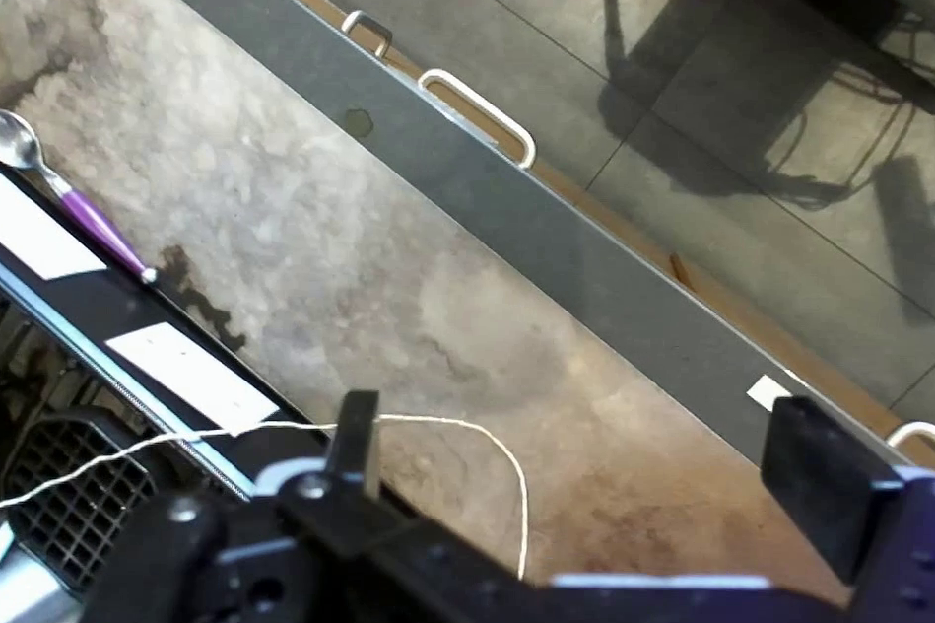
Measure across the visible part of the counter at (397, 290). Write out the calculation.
True size ≈ 20.6 cm
Endpoints: (306, 413), (499, 155)
Size in the image = √((499 − 306)² + (413 − 155)²) = 322 px
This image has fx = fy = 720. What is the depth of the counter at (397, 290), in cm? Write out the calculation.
Distance from the camera = focal length × true size ÷ size in the image = 720 × 20.6 ÷ 322 = 46.1 cm
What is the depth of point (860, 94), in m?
1.093
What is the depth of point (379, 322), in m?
0.454
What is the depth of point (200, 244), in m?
0.481
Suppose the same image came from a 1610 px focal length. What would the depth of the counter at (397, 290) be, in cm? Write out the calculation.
Distance from the camera = focal length × true size ÷ size in the image = 1610 × 20.6 ÷ 322 = 103.0 cm
